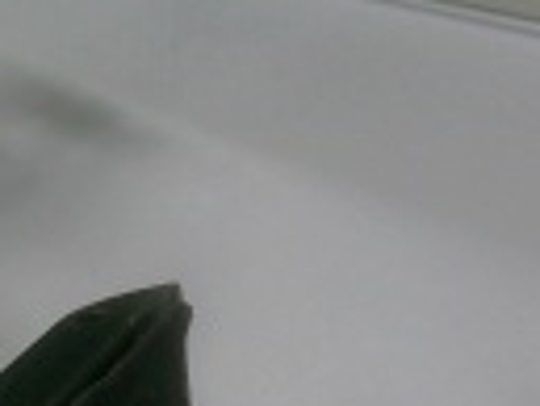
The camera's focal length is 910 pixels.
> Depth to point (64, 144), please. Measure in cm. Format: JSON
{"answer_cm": 37.7}
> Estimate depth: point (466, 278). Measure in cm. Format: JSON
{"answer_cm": 22.7}
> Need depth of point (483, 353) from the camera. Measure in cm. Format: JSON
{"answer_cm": 20.7}
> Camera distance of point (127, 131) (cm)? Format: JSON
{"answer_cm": 36.4}
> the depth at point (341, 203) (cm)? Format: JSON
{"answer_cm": 27.4}
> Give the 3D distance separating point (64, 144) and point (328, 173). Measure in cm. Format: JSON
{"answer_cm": 13.2}
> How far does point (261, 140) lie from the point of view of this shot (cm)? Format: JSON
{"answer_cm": 32.0}
